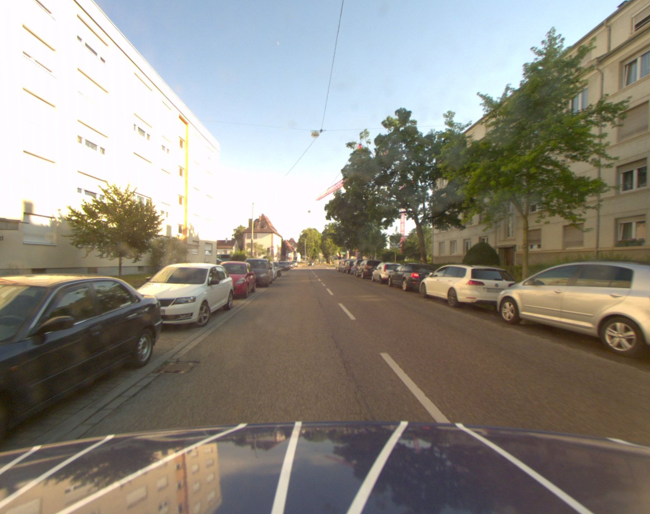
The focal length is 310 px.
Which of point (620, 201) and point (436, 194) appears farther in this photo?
point (436, 194)

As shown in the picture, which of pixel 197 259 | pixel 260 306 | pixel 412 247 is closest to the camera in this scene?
pixel 260 306

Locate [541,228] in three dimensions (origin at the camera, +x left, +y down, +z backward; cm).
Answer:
(-1647, -213, -2576)

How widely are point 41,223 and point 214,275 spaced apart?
1189 centimetres

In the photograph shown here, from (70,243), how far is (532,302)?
19770mm

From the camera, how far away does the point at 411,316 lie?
8.68 m

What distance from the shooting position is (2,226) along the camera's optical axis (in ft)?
35.9

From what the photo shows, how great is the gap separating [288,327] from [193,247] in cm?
2392

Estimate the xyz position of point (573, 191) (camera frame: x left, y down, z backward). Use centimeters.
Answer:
(-1064, -282, -1462)

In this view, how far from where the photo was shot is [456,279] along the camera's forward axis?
10.7 metres

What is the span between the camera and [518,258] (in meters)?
28.0

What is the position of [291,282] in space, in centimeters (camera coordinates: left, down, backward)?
(266, 191, -2327)

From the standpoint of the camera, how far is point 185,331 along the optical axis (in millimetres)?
7056

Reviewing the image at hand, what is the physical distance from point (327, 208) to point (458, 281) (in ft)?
71.0

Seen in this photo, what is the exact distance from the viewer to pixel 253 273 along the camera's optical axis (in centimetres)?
1509

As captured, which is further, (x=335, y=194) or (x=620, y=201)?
(x=335, y=194)

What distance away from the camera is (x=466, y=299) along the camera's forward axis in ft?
32.9

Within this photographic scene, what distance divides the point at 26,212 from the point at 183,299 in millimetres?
12405

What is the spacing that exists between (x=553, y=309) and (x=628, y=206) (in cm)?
1788

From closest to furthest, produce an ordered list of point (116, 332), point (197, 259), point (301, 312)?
point (116, 332) → point (301, 312) → point (197, 259)

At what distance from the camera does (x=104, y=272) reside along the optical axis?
1800 cm

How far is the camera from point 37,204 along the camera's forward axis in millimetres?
13461

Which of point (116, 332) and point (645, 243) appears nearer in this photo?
point (116, 332)
